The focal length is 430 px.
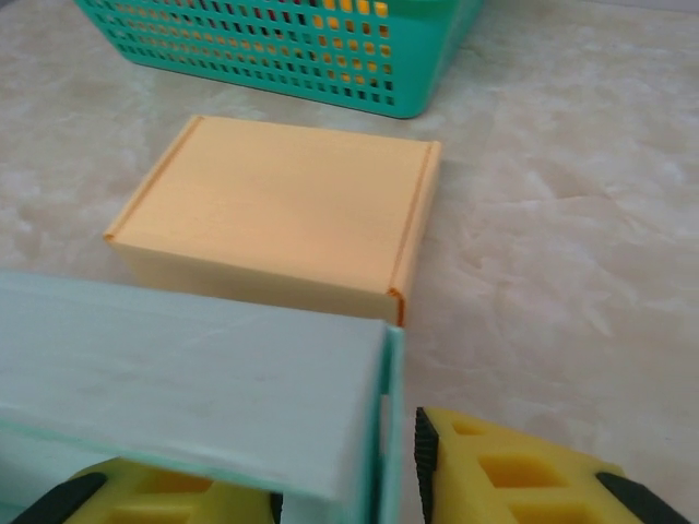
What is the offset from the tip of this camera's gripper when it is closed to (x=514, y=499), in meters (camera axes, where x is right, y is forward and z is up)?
(0.022, -0.036, 0.004)

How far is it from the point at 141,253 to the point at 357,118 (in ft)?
0.601

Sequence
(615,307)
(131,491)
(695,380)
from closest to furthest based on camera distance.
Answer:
(131,491) → (695,380) → (615,307)

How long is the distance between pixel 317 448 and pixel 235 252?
140 millimetres

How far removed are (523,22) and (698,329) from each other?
0.303 meters

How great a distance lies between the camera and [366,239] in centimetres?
19.8

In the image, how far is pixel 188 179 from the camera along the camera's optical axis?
231 mm

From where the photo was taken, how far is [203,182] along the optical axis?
228 millimetres

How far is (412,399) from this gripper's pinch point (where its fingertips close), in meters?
0.110

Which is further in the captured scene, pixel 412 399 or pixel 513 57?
pixel 513 57

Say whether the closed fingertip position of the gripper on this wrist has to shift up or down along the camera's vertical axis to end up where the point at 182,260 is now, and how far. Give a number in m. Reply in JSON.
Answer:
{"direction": "up", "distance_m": 0.038}

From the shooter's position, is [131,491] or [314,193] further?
[314,193]

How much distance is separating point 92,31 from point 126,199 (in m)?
0.264

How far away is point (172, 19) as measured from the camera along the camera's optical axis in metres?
0.304

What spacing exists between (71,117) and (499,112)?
1.100 ft

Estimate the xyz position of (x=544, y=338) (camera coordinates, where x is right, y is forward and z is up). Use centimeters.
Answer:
(9.5, 20.9, -3.5)

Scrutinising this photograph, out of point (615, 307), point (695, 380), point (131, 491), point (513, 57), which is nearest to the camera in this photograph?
point (131, 491)

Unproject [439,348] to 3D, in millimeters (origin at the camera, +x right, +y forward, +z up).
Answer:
(44, 210, -40)

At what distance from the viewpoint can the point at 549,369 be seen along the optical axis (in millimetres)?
200

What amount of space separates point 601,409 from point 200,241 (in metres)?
0.198

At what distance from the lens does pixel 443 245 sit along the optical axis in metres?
0.246

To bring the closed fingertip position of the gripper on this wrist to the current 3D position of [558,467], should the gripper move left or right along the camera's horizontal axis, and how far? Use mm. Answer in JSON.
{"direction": "right", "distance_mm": 31}

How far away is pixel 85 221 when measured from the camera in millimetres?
276

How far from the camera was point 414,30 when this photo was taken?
23.5 centimetres

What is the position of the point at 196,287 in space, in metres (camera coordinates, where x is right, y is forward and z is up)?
(-0.080, 0.223, -0.011)

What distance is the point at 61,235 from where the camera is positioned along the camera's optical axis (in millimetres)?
270

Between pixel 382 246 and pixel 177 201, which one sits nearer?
pixel 382 246
